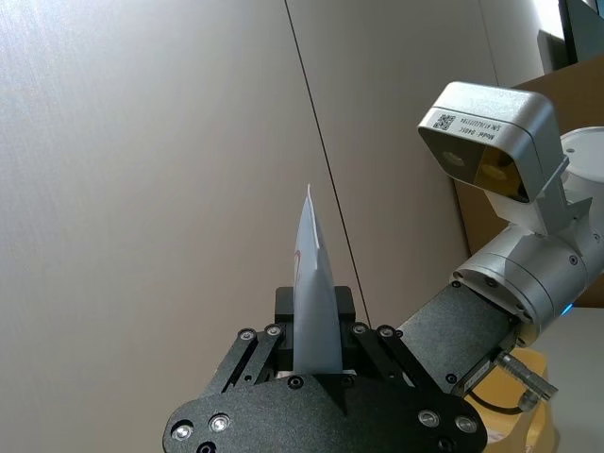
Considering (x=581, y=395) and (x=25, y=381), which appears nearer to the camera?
(x=25, y=381)

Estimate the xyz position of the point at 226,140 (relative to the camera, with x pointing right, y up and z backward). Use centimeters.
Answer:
(-10.8, 12.8, -54.0)

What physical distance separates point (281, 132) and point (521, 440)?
519 mm

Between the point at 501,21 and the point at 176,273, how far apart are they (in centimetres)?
164.3

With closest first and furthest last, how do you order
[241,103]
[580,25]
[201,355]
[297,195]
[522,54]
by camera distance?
[201,355] → [241,103] → [297,195] → [522,54] → [580,25]

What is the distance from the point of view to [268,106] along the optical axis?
601 millimetres

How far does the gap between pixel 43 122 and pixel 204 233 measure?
0.215 m

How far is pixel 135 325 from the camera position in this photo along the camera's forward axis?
1.392ft

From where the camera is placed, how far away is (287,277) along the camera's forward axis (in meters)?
0.583

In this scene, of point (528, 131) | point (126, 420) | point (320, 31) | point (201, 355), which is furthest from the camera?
point (320, 31)

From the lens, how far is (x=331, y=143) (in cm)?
69.2

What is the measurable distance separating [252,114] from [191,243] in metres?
0.228

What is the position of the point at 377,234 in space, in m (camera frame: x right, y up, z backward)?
(0.154, -0.013, -0.752)

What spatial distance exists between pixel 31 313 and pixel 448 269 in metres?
0.855

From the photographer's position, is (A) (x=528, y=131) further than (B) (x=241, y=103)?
No

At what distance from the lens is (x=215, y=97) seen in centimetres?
53.5

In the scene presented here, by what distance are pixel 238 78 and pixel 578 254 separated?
503 millimetres

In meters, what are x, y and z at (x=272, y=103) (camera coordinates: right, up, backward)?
(-0.047, 0.204, -0.607)

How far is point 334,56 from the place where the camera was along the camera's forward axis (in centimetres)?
72.6

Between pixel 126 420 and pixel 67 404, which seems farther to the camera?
pixel 126 420

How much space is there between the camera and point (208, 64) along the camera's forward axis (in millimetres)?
533

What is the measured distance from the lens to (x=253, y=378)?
13.8 cm

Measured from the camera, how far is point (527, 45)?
1.691 metres
